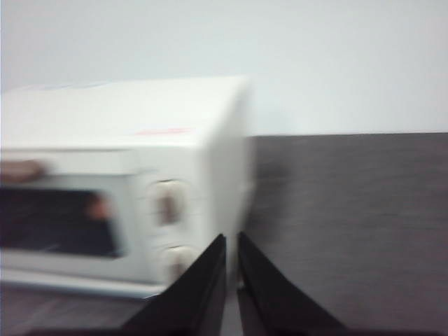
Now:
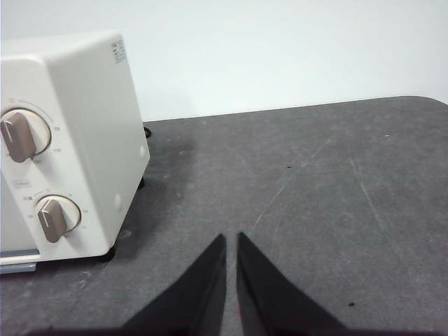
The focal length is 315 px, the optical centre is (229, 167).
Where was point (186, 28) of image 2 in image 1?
[296, 49]
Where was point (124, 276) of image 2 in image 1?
[228, 315]
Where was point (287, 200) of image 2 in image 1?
[392, 260]
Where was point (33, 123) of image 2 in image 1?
[176, 192]
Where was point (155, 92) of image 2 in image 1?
[256, 109]
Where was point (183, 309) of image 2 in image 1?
on the gripper
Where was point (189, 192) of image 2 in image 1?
[287, 230]
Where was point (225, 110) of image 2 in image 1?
[325, 130]
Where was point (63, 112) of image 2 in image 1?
[200, 185]
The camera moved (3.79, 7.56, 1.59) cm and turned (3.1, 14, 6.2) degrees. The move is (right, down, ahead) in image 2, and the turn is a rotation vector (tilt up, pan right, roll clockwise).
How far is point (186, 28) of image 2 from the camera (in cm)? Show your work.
In image 1: (296, 49)
Lens distortion: small
Without the rotation = (296, 49) rotated by (-3.1, -14, -6.2) degrees = (206, 68)
Parallax in y = 68 − 28 = 40 px
Pixels from centre = 68 − 167 = -99 px
Depth = (focal length × move down − pixels from centre × move ahead) ÷ parallax = (315 × 7.56 − (-99) × 1.59) ÷ 40 = (2381.4 − (-157.41)) ÷ 40 = 2538.81 ÷ 40 = 63.5 cm
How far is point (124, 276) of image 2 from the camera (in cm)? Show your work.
In image 1: (228, 315)
Lens distortion: small
Without the rotation = (228, 315) rotated by (-3.1, -14, -6.2) degrees = (167, 344)
Parallax in y = 344 − 276 = 68 px
Pixels from centre = 344 − 167 = 177 px
Depth = (focal length × move down − pixels from centre × move ahead) ÷ parallax = (315 × 7.56 − 177 × 1.59) ÷ 68 = (2381.4 − 281.43) ÷ 68 = 2099.97 ÷ 68 = 30.9 cm
